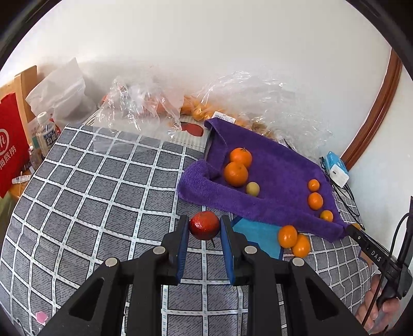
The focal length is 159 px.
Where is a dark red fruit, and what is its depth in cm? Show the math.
Pixel: (204, 225)
Endpoints: (204, 211), (204, 240)
Size in pixels = 240 - 211 = 29 px
Actual size ≈ 2.1 cm
Depth = focal length × actual size / size in pixels = 159 × 2.1 / 29 = 11.5 cm
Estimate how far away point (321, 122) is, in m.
0.445
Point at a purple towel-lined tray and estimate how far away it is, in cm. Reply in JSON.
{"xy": [278, 165], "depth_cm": 35.1}
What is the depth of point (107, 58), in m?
0.321
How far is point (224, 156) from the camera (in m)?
0.282
